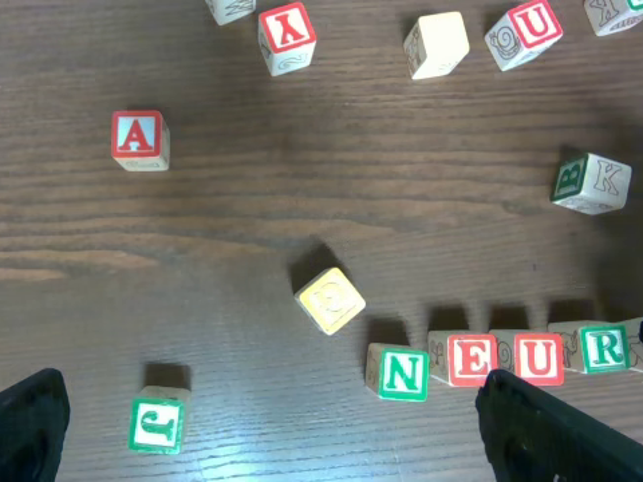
gripper goes 9 cm forward, fingertips past the yellow-faced cube at (330,300)?
No
Would the yellow-faced cube at (330,300) be to the right of the fingers in this picture?
Yes
moving the gripper 7.7 cm forward: do the fingertips end up short of the green-lettered cube at (395,367)?
Yes
Which side should the gripper move toward to increase its distance from the green-lettered cube at (395,367)?
Left
